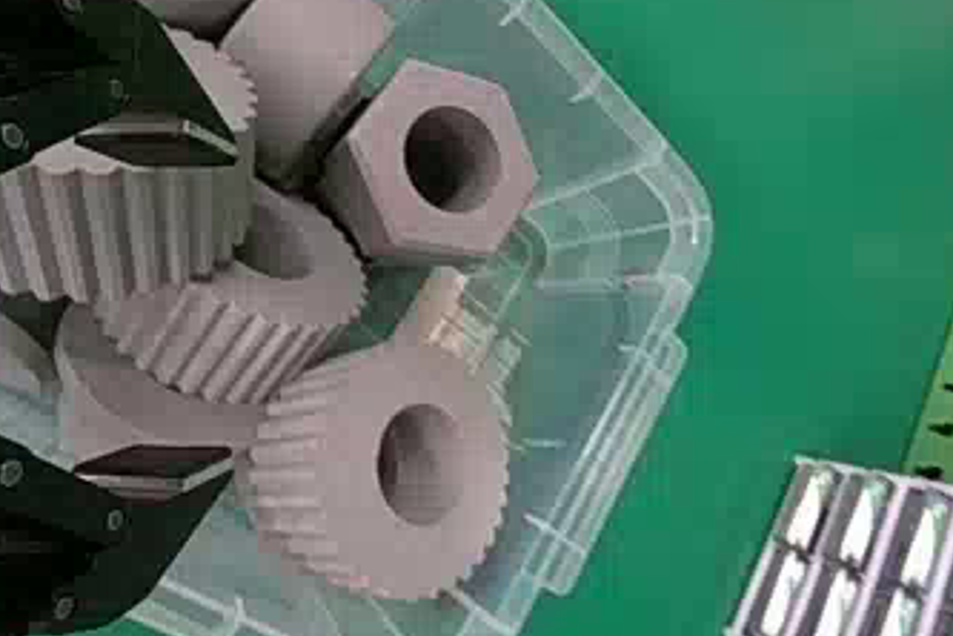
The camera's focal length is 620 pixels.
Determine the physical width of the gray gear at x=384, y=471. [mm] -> Roughly 108 mm
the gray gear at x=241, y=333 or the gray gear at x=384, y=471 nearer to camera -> The gray gear at x=241, y=333
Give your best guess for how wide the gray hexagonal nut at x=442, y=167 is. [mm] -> Roughly 85 mm
